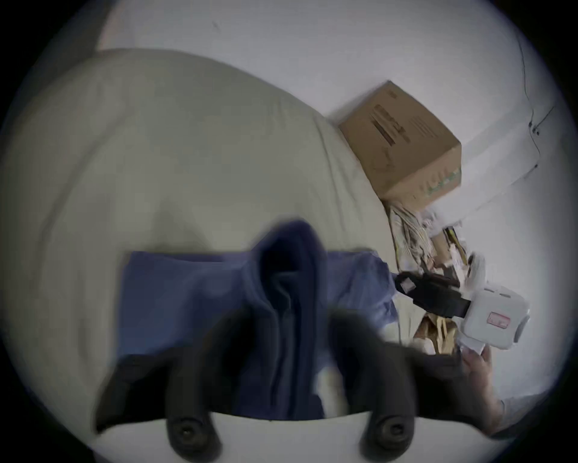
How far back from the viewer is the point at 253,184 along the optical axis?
0.805ft

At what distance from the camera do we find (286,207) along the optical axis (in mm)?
269

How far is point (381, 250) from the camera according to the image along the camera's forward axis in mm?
456

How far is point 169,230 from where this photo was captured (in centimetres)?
14.5

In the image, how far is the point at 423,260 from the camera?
0.645m

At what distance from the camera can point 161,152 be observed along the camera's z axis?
0.548ft

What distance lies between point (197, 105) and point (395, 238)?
28.93 inches

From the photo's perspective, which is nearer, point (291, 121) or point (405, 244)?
point (291, 121)

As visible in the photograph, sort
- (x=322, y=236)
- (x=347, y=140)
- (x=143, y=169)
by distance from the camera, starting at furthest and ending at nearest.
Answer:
(x=347, y=140)
(x=322, y=236)
(x=143, y=169)

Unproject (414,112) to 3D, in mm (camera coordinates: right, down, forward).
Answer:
(620, -595, 557)

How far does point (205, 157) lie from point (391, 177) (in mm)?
762

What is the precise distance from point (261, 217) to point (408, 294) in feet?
0.775

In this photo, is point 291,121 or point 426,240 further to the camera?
point 426,240

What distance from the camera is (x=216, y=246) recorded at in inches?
6.76

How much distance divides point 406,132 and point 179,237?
94.3cm

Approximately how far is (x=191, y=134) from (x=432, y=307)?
1.367 ft

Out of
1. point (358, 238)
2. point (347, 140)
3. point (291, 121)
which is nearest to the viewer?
point (358, 238)

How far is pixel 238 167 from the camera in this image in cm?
24.2

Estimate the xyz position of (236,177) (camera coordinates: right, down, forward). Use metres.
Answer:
(-0.076, -0.079, 0.231)

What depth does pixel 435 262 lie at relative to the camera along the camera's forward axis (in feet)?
4.104

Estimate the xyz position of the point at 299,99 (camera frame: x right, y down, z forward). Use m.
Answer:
(0.055, -0.700, 0.730)

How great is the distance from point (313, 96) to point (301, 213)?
863 mm
